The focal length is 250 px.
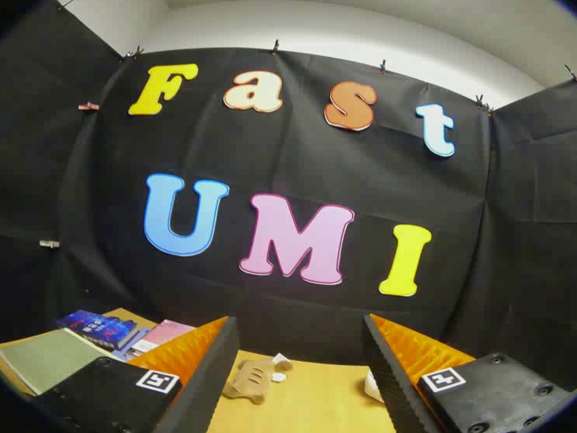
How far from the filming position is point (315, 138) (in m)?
0.857

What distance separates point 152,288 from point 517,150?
162.0cm

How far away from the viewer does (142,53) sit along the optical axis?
929 millimetres

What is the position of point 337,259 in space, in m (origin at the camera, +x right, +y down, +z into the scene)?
(0.165, 0.167, 0.843)

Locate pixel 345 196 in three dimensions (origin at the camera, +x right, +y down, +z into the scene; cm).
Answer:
(19.5, -7.9, 84.9)

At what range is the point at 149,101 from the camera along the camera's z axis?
90.9 cm

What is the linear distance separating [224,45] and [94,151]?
84.4cm

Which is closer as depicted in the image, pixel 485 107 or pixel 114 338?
pixel 114 338

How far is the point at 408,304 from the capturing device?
0.832 meters

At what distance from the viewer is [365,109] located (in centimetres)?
85.6

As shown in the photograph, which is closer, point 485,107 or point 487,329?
point 487,329

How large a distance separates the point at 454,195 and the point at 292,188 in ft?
2.074

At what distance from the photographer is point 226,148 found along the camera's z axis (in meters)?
0.873

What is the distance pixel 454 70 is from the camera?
2.918ft

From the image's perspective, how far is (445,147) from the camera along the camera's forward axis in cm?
84.3

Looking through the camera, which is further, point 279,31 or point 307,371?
point 279,31

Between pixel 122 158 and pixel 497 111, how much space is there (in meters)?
1.713

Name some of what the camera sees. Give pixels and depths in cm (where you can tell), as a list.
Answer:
- tan plush toy (253,380): 50.5 cm
- smooth wooden counter (313,415)
